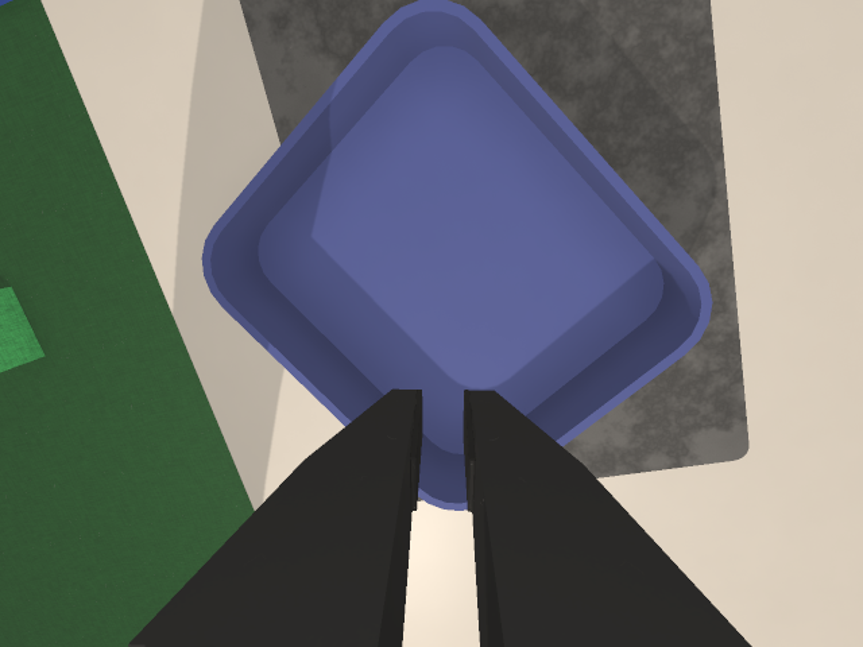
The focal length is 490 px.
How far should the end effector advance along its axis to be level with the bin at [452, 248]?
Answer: 7.9 inches
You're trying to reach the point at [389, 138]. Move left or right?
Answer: Left
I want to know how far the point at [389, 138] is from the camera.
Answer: 12.7 inches
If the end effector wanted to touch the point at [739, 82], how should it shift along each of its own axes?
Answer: 6.9 inches to the right, 4.3 inches up and 7.8 inches forward
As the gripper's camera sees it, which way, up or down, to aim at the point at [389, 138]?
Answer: Up
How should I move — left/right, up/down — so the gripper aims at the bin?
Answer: 0.2 inches to the right and 0.3 inches up
